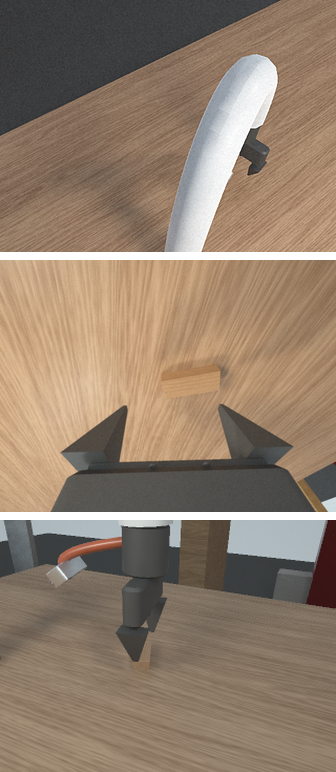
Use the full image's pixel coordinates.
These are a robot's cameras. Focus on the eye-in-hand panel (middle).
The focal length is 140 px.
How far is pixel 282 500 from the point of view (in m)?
0.070

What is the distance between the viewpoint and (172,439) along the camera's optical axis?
24.5cm

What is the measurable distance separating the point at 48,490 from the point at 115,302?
1.634 feet

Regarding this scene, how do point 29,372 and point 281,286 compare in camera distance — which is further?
point 29,372

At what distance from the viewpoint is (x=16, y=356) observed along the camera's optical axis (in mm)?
144

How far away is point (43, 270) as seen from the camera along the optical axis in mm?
106

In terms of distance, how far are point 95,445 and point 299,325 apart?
21.3 cm

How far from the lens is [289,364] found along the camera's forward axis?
164mm

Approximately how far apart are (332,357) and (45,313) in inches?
12.22

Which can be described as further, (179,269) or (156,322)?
(156,322)

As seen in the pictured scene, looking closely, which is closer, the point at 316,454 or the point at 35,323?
the point at 35,323

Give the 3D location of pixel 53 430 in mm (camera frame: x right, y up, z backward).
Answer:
(-183, -71, -218)

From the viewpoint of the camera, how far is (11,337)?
0.133 metres

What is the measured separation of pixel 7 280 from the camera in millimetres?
109

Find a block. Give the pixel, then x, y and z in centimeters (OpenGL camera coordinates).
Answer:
(191, 381), at (2.6, 0.5, -15.3)

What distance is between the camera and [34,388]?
0.169 meters

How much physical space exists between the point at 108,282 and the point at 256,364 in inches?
6.86

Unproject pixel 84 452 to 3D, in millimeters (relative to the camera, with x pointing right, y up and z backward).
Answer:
(-51, -41, -83)
